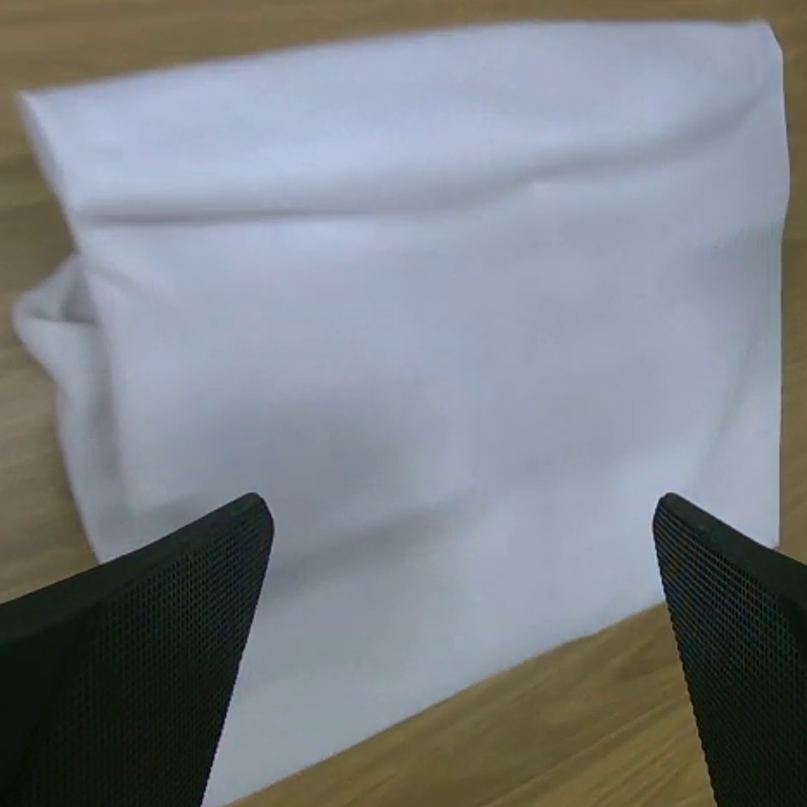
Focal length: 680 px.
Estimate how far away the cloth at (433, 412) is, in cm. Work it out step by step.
Real size ≈ 22.6 cm
Edges: (374, 40), (476, 682)
Size in the image = sqrt((476 - 374)^2 + (682 - 40)^2) = 650 px
Depth = focal length * real size / size in the image = 680 * 22.6 / 650 = 23.6 cm
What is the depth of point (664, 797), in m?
0.302
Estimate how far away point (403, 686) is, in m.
0.243
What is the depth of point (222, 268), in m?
0.194
